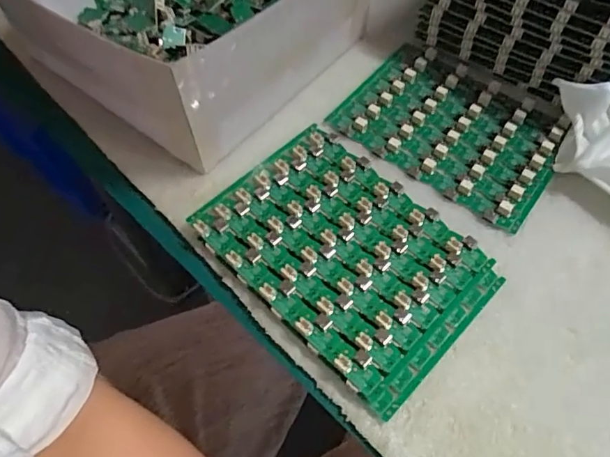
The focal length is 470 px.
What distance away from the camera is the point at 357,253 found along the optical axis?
29.4 centimetres

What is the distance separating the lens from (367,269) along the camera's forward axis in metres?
0.28

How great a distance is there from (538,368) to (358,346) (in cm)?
10.7

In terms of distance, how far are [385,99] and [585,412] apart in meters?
0.25

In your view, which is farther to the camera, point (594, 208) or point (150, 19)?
point (150, 19)

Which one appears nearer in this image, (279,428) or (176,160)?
(176,160)

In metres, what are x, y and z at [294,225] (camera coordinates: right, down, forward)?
(-0.006, -0.002, 0.304)

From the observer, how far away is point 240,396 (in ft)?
1.71

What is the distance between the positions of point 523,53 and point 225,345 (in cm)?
41.7

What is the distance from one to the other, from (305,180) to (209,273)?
8.7 cm

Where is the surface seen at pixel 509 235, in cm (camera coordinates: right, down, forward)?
(13.6, 0.4, 30.8)

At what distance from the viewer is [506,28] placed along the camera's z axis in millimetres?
346

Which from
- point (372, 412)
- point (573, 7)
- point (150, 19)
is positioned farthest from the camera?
point (150, 19)

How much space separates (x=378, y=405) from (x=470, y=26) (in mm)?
289

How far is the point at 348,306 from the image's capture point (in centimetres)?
27.4

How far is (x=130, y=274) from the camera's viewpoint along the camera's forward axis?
43.38 inches

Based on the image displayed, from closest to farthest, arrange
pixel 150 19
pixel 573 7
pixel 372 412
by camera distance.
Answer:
pixel 372 412, pixel 573 7, pixel 150 19

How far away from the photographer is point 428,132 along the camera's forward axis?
1.154 ft

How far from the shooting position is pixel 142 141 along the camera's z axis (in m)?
0.35

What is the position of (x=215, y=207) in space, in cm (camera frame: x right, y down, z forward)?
(-5.6, -1.3, 30.3)

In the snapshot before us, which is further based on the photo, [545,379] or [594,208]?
[594,208]

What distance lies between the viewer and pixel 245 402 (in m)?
0.53

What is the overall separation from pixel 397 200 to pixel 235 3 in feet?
0.61
